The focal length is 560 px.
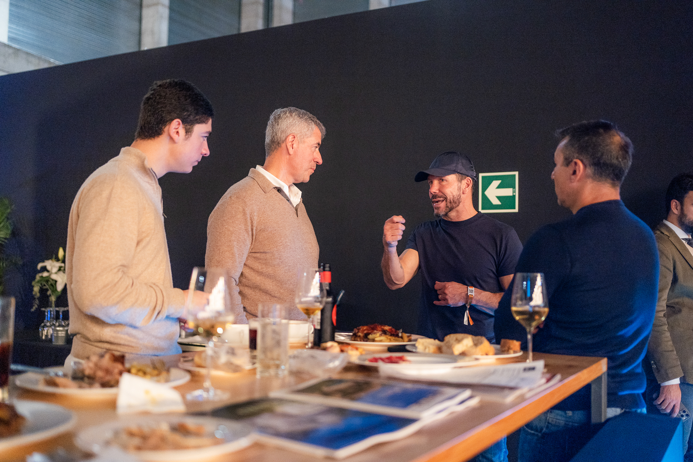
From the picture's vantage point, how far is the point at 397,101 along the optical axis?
3.91m

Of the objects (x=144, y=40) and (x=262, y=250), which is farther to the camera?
(x=144, y=40)

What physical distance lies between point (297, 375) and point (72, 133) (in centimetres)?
505

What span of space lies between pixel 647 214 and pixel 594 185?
1.62 m

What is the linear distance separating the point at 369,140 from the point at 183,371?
3.00 m

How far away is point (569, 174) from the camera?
1791mm

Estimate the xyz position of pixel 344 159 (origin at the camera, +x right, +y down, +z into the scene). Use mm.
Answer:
(-14, -518, 4086)

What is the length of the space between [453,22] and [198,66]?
2.25 meters

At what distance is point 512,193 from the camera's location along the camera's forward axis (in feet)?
11.4

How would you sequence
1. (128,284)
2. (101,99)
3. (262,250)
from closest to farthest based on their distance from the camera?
(128,284) < (262,250) < (101,99)

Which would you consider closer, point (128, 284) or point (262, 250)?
point (128, 284)

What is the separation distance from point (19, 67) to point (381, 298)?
4.95 m

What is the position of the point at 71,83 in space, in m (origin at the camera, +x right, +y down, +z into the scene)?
(-2.69, -1.45, 5.47)

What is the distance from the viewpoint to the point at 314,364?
123 cm

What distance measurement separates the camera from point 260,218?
246 cm

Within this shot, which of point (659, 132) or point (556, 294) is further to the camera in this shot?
point (659, 132)

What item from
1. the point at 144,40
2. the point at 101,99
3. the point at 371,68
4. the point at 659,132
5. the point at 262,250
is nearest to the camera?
the point at 262,250

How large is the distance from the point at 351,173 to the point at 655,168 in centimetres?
193

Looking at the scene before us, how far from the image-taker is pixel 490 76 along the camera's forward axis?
11.8ft

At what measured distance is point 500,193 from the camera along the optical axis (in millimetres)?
3512

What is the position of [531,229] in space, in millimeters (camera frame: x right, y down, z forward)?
(1123, -8, 3408)

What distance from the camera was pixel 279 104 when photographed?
4402 millimetres

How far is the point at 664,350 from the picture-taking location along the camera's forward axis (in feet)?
9.27
